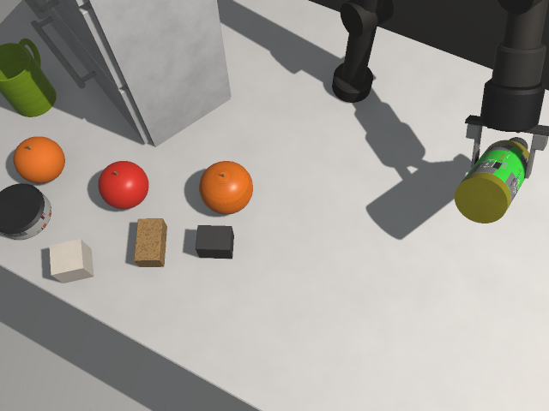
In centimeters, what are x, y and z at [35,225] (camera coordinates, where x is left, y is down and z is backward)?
(36.5, 3.1, -78.2)

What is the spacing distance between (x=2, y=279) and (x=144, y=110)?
1.034 metres

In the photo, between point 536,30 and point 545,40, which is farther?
point 545,40

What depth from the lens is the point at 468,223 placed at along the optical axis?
802 millimetres

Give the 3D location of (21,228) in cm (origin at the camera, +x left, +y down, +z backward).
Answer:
(38.2, 3.4, -77.2)

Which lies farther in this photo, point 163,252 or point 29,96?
point 29,96

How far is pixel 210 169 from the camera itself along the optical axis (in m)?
0.767

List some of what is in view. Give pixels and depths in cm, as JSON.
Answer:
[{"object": "can", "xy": [23, 211], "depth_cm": 78.2}, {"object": "block", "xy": [214, 241], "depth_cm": 74.9}]

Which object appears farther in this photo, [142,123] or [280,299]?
[142,123]

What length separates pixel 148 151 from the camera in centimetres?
86.2

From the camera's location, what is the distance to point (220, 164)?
0.770 meters

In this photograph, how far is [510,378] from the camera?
0.710 m

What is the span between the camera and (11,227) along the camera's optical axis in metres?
0.772

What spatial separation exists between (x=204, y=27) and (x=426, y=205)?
0.434 metres

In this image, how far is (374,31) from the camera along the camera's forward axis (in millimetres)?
760

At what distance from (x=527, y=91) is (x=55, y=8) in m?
0.663

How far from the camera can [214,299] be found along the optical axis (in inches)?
29.92

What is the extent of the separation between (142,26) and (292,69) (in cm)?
34.4
